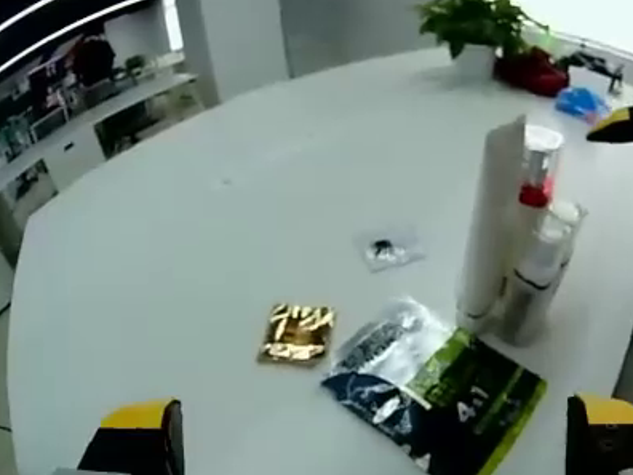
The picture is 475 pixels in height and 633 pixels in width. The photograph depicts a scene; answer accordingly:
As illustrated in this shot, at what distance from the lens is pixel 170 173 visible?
656 millimetres

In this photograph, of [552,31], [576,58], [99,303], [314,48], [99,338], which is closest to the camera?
[99,338]

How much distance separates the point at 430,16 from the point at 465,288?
98.6 centimetres

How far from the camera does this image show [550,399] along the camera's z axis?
196mm

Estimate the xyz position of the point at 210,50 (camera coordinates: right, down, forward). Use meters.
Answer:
(-0.851, -1.420, 2.219)

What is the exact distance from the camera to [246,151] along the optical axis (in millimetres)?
658

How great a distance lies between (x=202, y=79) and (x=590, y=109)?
269.1cm

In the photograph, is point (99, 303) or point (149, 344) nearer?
point (149, 344)

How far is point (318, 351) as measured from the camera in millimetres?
280

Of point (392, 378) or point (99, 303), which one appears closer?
point (392, 378)

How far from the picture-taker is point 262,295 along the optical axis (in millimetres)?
345

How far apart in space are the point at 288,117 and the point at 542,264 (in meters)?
0.704

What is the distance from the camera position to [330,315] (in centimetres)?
30.9

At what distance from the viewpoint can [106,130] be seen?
100.49 inches

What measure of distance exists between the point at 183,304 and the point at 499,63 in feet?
3.666

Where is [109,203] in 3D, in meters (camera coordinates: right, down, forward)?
(-0.440, -0.076, 0.617)

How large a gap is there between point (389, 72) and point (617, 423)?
1182 millimetres

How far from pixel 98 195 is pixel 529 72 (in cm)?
120.5

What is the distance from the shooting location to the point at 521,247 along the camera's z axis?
0.643 feet

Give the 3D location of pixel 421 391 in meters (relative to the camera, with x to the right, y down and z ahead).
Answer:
(0.078, 0.117, 0.230)

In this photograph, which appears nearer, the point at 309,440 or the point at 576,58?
the point at 309,440

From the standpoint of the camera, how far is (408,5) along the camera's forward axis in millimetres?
2097

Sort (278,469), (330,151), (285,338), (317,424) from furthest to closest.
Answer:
1. (330,151)
2. (285,338)
3. (317,424)
4. (278,469)
